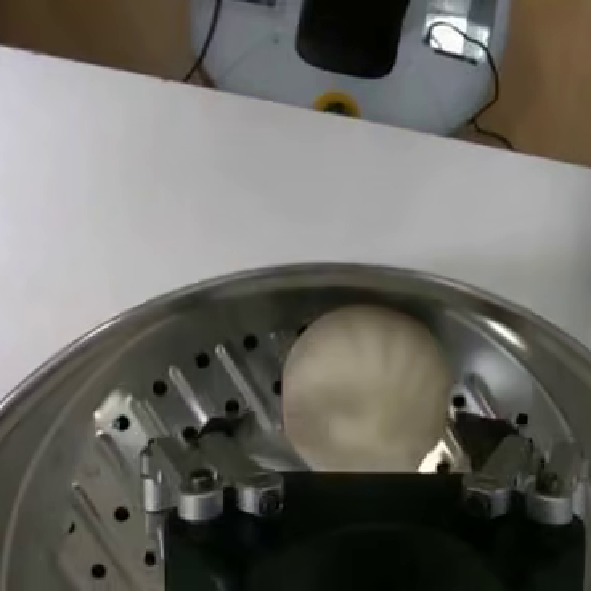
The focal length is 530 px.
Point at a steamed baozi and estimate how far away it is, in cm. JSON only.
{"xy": [358, 381], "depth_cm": 20.4}
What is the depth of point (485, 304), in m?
0.182
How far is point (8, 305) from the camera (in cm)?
36.8
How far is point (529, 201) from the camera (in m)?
0.408
